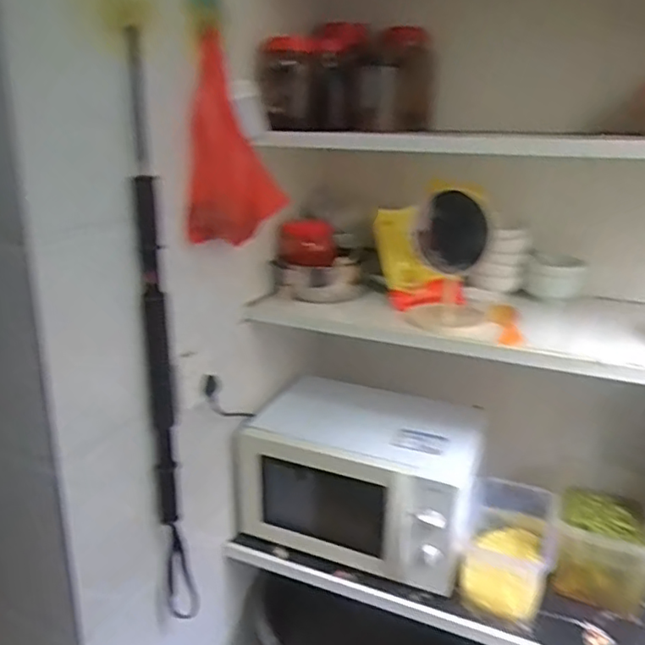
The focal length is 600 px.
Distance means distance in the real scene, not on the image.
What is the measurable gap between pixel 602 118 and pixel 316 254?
1.864 ft

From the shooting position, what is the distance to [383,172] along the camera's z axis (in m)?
1.344

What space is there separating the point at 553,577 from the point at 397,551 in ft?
0.899

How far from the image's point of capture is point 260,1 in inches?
31.10

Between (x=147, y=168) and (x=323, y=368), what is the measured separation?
677 millimetres

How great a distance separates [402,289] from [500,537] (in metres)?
0.516

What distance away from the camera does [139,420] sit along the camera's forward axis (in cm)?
84.8

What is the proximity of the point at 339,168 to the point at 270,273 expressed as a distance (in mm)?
346

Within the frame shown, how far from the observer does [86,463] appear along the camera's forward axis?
31.64 inches

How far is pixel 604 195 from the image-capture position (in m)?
1.215

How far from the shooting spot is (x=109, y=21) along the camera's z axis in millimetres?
564

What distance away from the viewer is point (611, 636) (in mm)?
1011

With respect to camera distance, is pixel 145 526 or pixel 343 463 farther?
pixel 343 463

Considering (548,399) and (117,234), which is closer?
(117,234)

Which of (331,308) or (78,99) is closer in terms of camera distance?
(78,99)

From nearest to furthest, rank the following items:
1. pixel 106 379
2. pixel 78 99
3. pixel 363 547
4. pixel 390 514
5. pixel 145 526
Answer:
1. pixel 78 99
2. pixel 106 379
3. pixel 145 526
4. pixel 390 514
5. pixel 363 547

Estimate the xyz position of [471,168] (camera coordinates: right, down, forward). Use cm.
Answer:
(31.9, -33.0, 128.0)

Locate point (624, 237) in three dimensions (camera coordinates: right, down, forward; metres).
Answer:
(0.610, -0.172, 1.210)

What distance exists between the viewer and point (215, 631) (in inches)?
47.72

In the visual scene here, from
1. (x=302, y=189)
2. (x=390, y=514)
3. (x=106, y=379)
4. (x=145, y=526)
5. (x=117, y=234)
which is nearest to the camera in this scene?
(x=117, y=234)

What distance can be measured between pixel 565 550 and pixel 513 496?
0.137 meters

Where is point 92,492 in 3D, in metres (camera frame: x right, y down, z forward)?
(-0.320, 0.237, 0.835)

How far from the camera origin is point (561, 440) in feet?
4.125
